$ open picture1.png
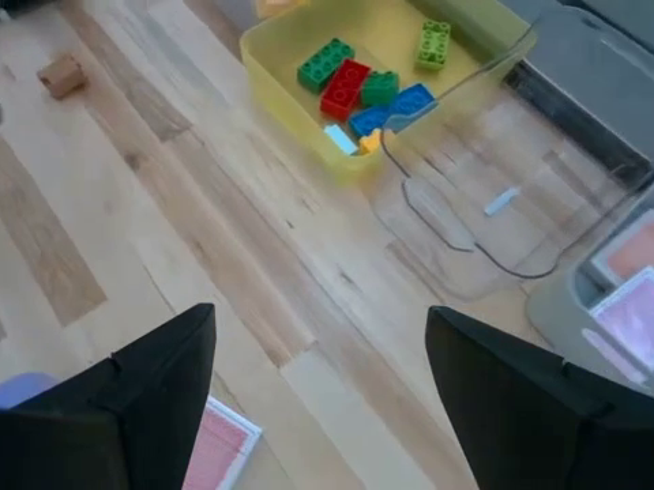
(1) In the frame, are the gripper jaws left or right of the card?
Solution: left
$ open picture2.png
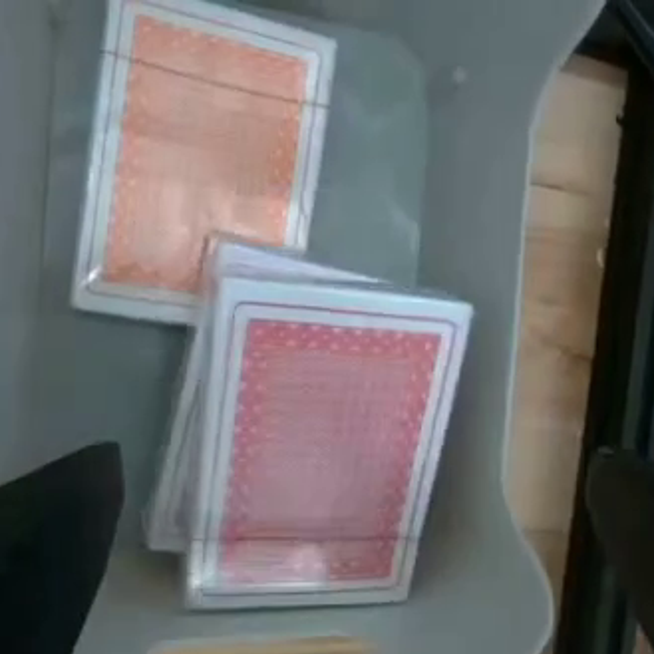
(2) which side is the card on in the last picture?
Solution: left
